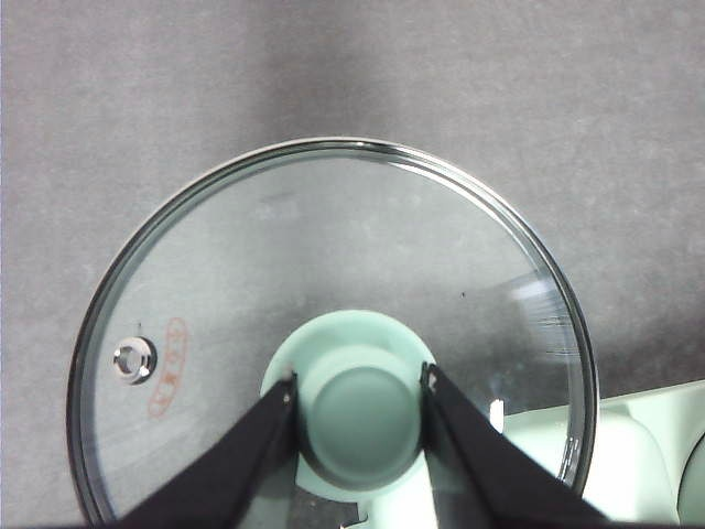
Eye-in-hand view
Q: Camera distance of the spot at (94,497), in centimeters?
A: 15 cm.
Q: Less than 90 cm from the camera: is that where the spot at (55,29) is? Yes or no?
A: Yes.
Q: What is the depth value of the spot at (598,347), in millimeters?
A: 376 mm.
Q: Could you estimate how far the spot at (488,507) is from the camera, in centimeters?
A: 7 cm.
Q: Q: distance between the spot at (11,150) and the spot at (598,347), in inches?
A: 18 in.
